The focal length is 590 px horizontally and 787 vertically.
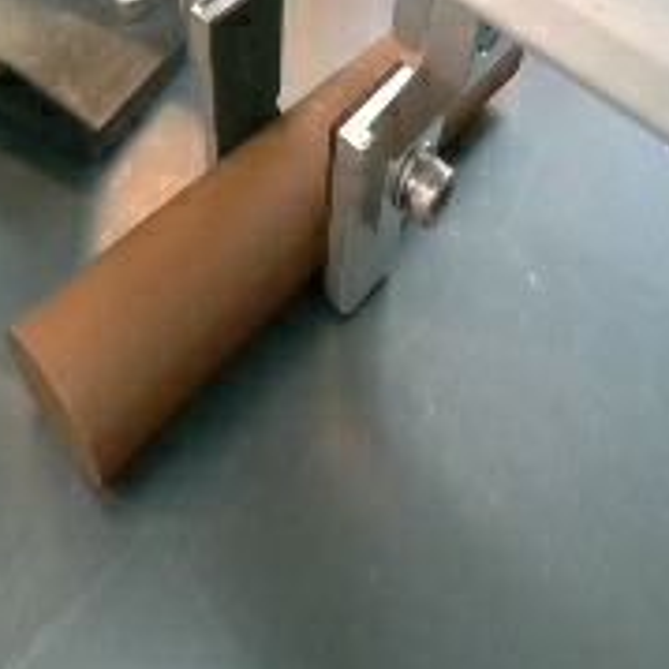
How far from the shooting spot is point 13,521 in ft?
0.353

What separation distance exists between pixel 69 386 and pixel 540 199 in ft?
0.429

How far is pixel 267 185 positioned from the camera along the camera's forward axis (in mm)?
133

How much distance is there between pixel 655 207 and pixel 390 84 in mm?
96

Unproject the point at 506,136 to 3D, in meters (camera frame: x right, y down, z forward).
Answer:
(0.052, -0.045, 0.184)

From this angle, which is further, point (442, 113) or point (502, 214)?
point (502, 214)

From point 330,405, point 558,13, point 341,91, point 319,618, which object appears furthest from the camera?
point 341,91

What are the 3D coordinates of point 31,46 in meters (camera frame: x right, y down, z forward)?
(-0.096, -0.068, 0.173)

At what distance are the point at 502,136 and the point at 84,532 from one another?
14.5 cm

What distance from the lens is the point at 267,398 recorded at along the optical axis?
128 mm

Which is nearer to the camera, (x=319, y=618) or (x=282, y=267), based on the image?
(x=319, y=618)

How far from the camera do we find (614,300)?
154mm

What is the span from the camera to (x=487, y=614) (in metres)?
0.111

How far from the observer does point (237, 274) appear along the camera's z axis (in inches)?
4.88

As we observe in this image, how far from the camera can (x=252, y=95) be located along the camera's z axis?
149 mm

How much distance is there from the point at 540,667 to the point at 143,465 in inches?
3.13

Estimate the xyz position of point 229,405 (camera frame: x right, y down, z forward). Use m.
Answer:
(-0.023, 0.012, 0.126)

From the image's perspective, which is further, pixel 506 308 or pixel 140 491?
pixel 506 308

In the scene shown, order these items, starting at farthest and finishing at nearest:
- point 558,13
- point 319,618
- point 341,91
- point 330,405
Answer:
point 341,91
point 330,405
point 319,618
point 558,13

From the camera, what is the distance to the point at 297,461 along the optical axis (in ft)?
0.399

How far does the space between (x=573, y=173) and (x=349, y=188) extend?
8.7 cm

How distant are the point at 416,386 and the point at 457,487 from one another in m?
0.020

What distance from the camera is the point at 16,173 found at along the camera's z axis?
0.155 m
